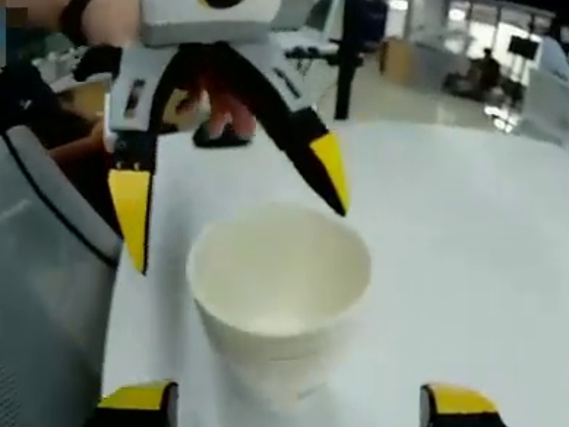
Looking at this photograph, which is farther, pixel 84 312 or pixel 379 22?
pixel 379 22

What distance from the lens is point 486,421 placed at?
0.06 m

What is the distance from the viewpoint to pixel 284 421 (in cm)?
16.0

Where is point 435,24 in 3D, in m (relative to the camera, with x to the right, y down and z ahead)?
(2.406, -3.233, 4.015)

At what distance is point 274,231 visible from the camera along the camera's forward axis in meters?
0.15

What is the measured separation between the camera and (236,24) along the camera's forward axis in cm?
15.5

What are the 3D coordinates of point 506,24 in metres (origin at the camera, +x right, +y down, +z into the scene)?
(3.536, -3.288, 3.408)

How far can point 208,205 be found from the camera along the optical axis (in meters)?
0.35

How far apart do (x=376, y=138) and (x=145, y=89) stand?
0.46m

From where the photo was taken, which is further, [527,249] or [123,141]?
[527,249]

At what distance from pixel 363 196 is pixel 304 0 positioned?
238.52 inches

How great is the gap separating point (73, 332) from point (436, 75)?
529.5 cm

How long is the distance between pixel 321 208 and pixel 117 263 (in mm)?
227

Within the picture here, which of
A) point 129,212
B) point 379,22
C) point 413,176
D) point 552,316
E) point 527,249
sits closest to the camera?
point 129,212

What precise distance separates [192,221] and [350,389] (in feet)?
0.75

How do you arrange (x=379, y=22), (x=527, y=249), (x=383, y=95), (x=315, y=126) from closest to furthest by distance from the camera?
(x=315, y=126) < (x=527, y=249) < (x=383, y=95) < (x=379, y=22)

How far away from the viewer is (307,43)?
503 mm

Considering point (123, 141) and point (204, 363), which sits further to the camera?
point (204, 363)

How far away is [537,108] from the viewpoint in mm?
1443

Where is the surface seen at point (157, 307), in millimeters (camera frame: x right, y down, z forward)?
(-104, 74, 229)

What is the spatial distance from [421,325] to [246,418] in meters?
0.15

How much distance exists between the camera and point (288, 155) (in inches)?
7.25

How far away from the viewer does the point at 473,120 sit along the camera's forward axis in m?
3.60
